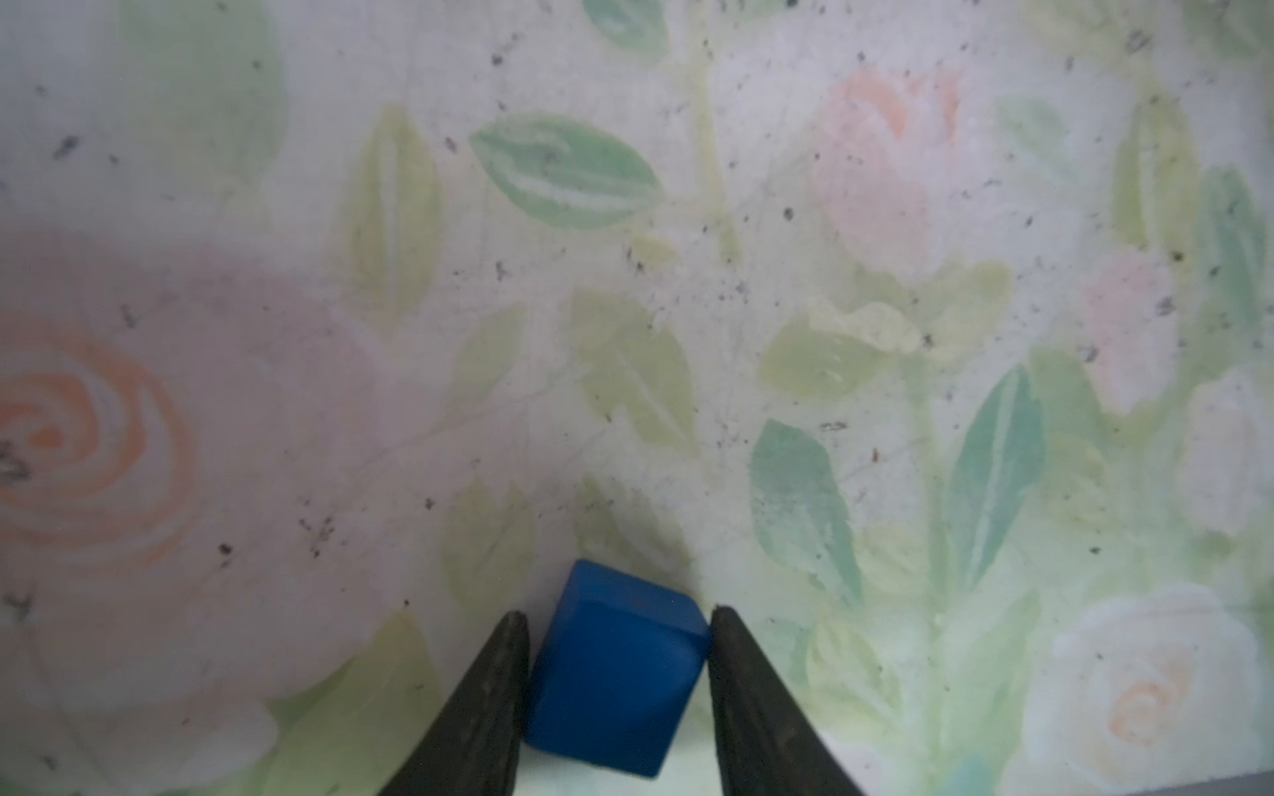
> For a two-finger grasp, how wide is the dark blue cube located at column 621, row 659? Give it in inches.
approx. 1.2 inches
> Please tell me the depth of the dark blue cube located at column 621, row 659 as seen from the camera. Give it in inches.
approx. 3.3 inches
